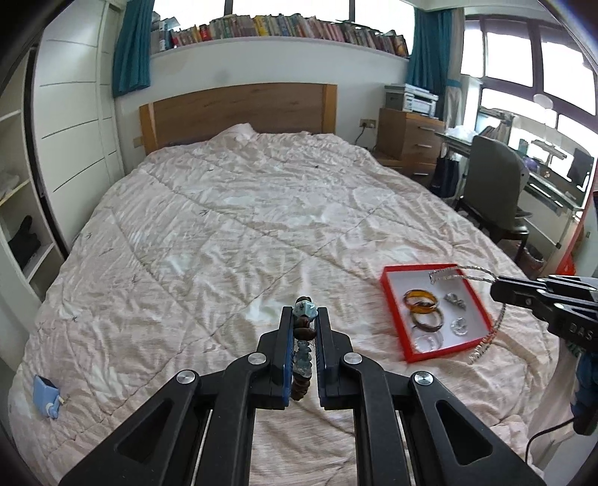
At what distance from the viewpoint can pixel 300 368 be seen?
0.10 metres

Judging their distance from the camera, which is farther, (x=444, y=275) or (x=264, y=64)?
(x=264, y=64)

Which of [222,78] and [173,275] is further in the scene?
[222,78]

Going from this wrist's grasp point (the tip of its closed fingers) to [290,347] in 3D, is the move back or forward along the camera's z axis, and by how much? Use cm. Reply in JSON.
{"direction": "back", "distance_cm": 4.0}

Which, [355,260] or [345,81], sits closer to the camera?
[355,260]

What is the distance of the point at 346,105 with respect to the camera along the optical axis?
1.65m

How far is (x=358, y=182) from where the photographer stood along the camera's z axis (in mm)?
952

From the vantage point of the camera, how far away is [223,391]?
60 mm

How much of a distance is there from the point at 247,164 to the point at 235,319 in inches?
34.79

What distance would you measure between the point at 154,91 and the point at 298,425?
207.7cm

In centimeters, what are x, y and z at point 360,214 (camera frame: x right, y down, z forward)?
(17.8, -12.8, 71.3)

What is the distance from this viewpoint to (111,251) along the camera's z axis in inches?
21.16

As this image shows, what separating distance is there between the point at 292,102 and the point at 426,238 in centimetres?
150.6

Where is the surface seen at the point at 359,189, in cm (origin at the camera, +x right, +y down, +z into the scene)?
(21.9, -25.6, 86.5)

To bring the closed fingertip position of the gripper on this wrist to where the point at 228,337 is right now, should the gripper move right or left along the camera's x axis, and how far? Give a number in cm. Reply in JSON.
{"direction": "left", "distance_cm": 12.7}

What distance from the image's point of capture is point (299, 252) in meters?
0.53

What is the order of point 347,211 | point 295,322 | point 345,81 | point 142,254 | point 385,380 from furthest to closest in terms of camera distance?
1. point 345,81
2. point 347,211
3. point 142,254
4. point 295,322
5. point 385,380

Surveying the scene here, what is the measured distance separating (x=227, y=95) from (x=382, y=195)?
4.528ft

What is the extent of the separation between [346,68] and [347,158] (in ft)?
3.38

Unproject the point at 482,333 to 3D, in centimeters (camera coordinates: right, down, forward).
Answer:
(36.7, 16.2, 34.8)

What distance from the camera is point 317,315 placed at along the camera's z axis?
112mm

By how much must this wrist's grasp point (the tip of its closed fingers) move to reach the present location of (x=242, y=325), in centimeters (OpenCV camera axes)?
(-10.6, 8.8, 24.5)

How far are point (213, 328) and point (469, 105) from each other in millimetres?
2444

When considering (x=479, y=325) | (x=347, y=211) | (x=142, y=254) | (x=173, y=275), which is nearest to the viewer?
(x=479, y=325)

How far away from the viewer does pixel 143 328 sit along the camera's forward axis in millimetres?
336

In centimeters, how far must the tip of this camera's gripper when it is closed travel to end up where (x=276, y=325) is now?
26.8

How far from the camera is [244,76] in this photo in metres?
1.32
